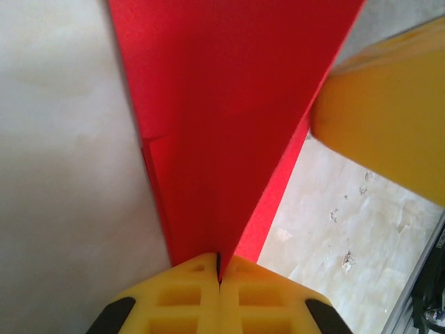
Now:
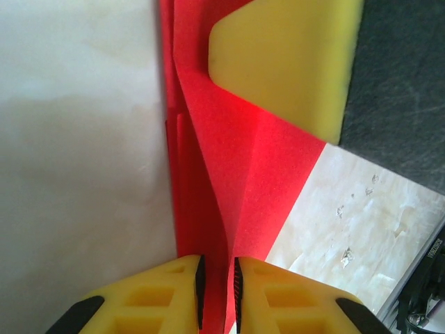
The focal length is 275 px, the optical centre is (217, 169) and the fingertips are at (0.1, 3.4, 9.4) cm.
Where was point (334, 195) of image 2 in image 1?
[325, 200]
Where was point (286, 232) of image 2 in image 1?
[275, 245]
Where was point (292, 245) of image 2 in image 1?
[284, 259]
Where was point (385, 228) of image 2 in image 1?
[387, 225]
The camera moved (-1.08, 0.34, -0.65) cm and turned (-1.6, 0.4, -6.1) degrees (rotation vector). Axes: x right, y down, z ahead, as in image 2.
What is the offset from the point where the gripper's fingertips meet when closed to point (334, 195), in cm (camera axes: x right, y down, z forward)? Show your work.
Same point in image 1: (325, 200)
Lens distortion: small
With the camera's turn undone = (325, 200) rotated by (1.6, -0.4, 6.1) degrees = (319, 203)
Disparity in x = 319 - 334 = -15 px
Pixels from centre = 319 - 217 = 102 px
Depth = (focal length * move right - pixels from centre * move ahead) / disparity = (275 * (-1.08) - 102 * (-0.65)) / (-15) = (-297 - (-66.3)) / (-15) = -230.7 / (-15) = 15.4 cm
Right of the camera = (x - centre x) * depth / focal length = (334 - 217) * 15.4 / 275 = 6.6 cm
Down from the camera = (y - centre y) * depth / focal length = (195 - 169) * 15.4 / 275 = 1.5 cm
From the fingertips = (right, down, depth) - fingertips = (6.6, 1.5, 15.4) - (0.1, 3.4, 9.4) = (6.5, -1.9, 6.0) cm
If I closed now, would that point be between the fingertips? no
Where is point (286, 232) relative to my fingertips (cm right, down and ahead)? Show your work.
Same point in image 1: (275, 245)
Lens distortion: small
With the camera's turn undone = (275, 245) rotated by (1.6, -0.4, 6.1) degrees = (265, 242)
Disparity in x = 265 - 286 = -21 px
Pixels from centre = 265 - 217 = 48 px
Depth = (focal length * move right - pixels from centre * move ahead) / disparity = (275 * (-1.08) - 48 * (-0.65)) / (-21) = (-297 - (-31.2)) / (-21) = -265.8 / (-21) = 12.7 cm
Right of the camera = (x - centre x) * depth / focal length = (286 - 217) * 12.7 / 275 = 3.2 cm
Down from the camera = (y - centre y) * depth / focal length = (232 - 169) * 12.7 / 275 = 2.9 cm
From the fingertips = (right, down, depth) - fingertips = (3.2, 2.9, 12.7) - (0.1, 3.4, 9.4) = (3.1, -0.5, 3.3) cm
If I closed now, would that point be between the fingertips? no
